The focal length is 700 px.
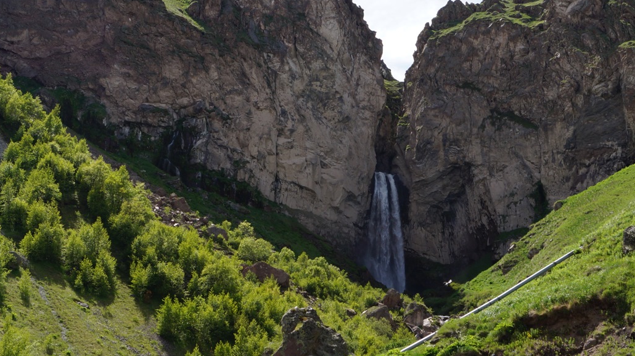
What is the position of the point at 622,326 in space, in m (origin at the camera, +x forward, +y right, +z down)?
(22.61, 10.23, 4.96)

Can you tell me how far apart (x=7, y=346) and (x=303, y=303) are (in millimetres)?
30135

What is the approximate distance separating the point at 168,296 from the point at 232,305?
5.02 meters

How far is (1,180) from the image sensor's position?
6167 centimetres

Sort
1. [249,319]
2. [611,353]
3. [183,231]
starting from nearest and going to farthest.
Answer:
[611,353], [249,319], [183,231]

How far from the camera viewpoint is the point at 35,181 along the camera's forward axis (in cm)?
6452

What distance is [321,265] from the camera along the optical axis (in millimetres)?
78074

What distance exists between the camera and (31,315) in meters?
46.4

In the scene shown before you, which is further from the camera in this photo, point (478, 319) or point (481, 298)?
point (481, 298)

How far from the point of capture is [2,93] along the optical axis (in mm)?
75617

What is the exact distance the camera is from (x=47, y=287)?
2016 inches

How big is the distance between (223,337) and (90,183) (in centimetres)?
2519

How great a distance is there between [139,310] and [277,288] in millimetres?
13264

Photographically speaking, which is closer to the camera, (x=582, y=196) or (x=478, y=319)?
(x=478, y=319)

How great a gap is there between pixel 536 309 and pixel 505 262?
151 ft

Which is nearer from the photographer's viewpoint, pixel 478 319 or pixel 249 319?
pixel 478 319

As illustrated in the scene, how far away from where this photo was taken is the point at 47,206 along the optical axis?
6303 cm

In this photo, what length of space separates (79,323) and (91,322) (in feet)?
3.77

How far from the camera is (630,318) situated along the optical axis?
74.1 feet

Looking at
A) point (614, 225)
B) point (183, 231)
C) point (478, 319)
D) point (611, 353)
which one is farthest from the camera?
point (183, 231)

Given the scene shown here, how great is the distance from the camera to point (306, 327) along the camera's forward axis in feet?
101

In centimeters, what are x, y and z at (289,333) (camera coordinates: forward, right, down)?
(3138, -125, 703)

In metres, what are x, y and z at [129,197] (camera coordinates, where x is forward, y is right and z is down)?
(72.16, -18.74, 2.09)
